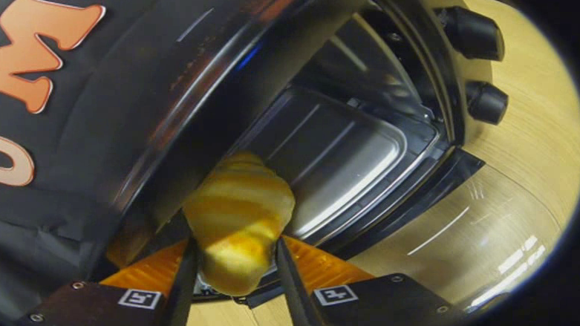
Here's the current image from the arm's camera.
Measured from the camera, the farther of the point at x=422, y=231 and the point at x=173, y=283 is the point at x=422, y=231.
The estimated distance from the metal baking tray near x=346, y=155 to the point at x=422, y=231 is 11.2 centimetres.
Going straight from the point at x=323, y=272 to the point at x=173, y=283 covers 6.2 centimetres.
